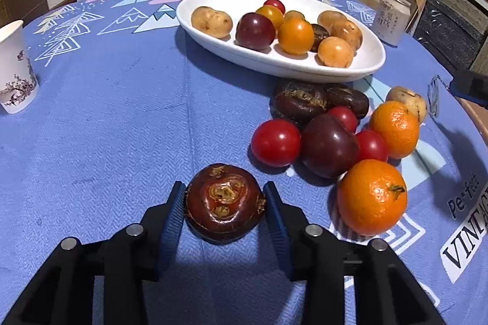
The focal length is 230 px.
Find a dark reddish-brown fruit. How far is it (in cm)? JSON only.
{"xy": [224, 202], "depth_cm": 10.1}
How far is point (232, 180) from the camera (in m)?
0.107
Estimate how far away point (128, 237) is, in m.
0.069
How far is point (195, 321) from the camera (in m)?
0.081
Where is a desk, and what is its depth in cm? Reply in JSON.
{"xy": [99, 129], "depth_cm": 15.6}
